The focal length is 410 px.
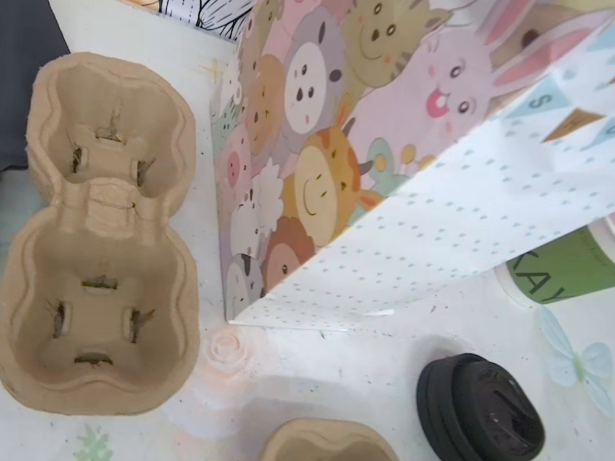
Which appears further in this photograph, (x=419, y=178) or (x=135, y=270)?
(x=135, y=270)

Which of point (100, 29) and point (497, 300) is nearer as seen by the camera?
point (100, 29)

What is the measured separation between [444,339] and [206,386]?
0.242 meters

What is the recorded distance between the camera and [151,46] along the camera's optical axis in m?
0.389

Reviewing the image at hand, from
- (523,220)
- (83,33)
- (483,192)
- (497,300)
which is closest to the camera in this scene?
(483,192)

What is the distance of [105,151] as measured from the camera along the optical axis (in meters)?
0.277

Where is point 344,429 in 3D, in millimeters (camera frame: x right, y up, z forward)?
(20, -116, 261)

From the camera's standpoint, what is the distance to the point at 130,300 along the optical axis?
0.767ft

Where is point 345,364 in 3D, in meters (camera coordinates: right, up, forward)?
(0.027, -0.102, 0.345)

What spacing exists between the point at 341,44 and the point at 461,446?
0.922ft

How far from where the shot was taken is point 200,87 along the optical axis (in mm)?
400

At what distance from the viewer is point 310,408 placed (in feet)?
1.013

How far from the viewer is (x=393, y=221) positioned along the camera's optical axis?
21.0 centimetres

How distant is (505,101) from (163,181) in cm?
19.3

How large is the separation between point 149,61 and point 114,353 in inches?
10.70

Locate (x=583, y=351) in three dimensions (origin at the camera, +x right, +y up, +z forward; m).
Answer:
(0.283, -0.125, 0.526)

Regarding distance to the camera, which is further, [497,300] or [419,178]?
[497,300]

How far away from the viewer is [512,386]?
1.247 ft

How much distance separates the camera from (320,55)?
228 millimetres

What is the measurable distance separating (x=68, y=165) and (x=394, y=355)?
29.8cm

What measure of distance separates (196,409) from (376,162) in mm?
184

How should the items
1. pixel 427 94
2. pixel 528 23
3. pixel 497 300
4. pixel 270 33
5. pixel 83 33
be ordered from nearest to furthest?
pixel 528 23
pixel 427 94
pixel 270 33
pixel 83 33
pixel 497 300

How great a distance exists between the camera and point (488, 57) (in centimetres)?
15.4
